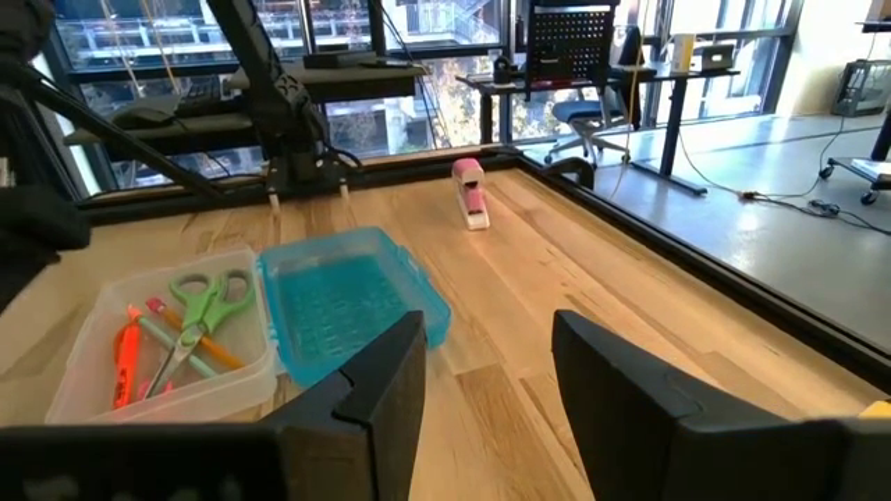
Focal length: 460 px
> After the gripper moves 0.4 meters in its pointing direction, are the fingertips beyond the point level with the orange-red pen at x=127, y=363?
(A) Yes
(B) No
A
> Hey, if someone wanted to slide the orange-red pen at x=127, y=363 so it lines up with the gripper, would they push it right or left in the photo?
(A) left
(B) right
B
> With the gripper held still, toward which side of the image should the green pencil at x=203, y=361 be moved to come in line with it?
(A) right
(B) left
A
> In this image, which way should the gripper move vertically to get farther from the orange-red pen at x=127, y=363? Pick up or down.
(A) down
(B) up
B
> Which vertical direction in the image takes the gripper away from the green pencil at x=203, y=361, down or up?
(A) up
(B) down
A
